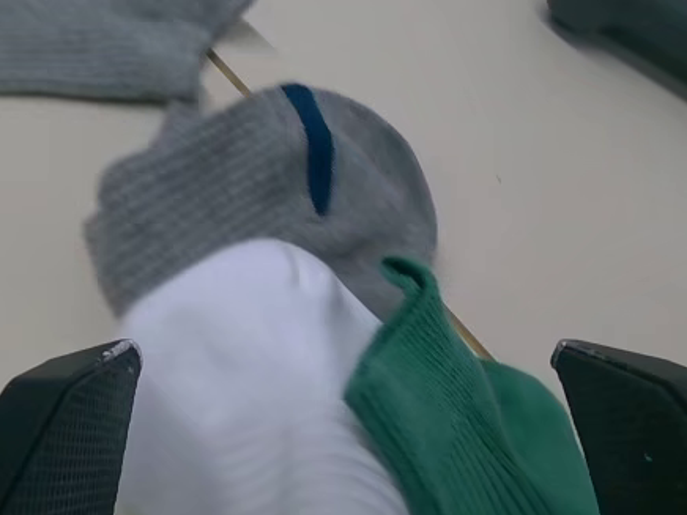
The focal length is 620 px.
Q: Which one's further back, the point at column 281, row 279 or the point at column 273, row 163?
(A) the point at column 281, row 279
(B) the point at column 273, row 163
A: (B) the point at column 273, row 163
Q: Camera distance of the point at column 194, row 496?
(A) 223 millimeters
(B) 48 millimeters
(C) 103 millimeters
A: (C) 103 millimeters
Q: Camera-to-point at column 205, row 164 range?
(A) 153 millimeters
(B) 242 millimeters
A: (A) 153 millimeters
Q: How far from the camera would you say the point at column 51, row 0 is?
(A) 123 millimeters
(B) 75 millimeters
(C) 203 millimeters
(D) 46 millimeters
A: (C) 203 millimeters
